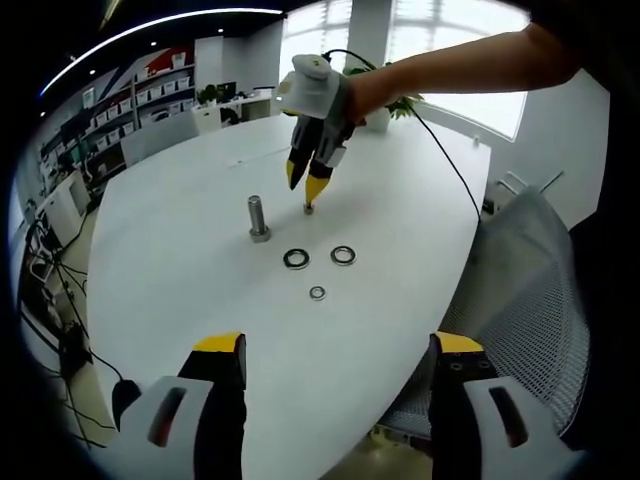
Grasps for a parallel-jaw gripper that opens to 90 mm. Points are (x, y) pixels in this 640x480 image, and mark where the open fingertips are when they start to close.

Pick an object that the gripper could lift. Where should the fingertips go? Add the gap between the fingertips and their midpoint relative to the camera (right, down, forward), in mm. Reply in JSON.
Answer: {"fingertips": [[236, 219], [278, 216]], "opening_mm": 61, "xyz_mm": [-102, -38, 281]}

